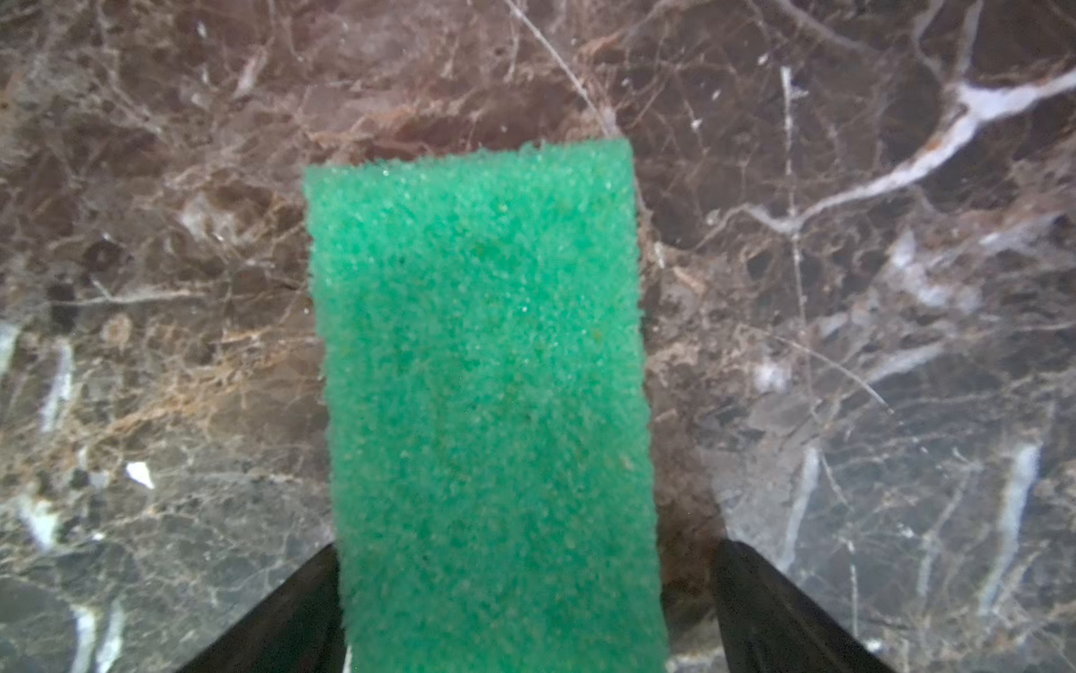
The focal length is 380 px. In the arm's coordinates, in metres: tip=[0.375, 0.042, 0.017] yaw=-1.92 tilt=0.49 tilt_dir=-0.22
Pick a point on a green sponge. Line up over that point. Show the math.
Green sponge: pixel (483, 379)
Going straight down, the gripper lands at: (529, 564)
Error right in the picture ~ -0.008 m
Error up in the picture ~ 0.044 m
Picture right, in the arm's axes = (cos(yaw), sin(yaw)) = (cos(-1.92), sin(-1.92)) = (-0.342, -0.940)
Picture up, in the arm's axes = (-sin(yaw), cos(yaw)) = (0.940, -0.342)
Move = error right * picture right + error up * picture up = -0.008 * (-0.342, -0.940) + 0.044 * (0.940, -0.342) = (0.044, -0.008) m
Goal = tip + move = (0.375, 0.042) + (0.044, -0.008) = (0.419, 0.034) m
Length of the move = sqrt(0.044**2 + (-0.008)**2) = 0.045 m
Lined up already (within 0.02 m)? 0.045 >= 0.02, so no
